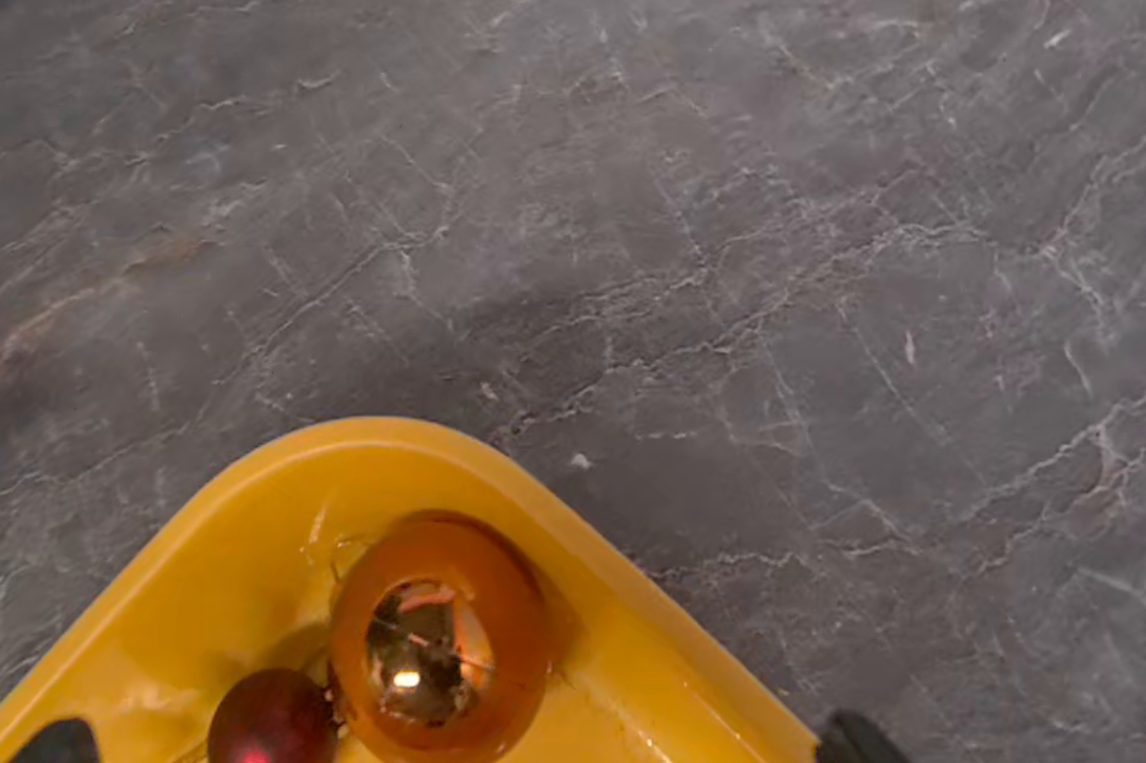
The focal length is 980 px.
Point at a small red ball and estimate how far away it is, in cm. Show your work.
Pixel: (275, 722)
Opposite edges: (208, 743), (335, 743)
Size in pixels = 335 − 208 = 127 px
True size ≈ 2.7 cm
Distance = focal length × true size / size in pixels = 980 × 2.7 / 127 = 20.8 cm
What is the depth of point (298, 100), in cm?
32.0
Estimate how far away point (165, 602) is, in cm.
19.8
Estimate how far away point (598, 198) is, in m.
0.283
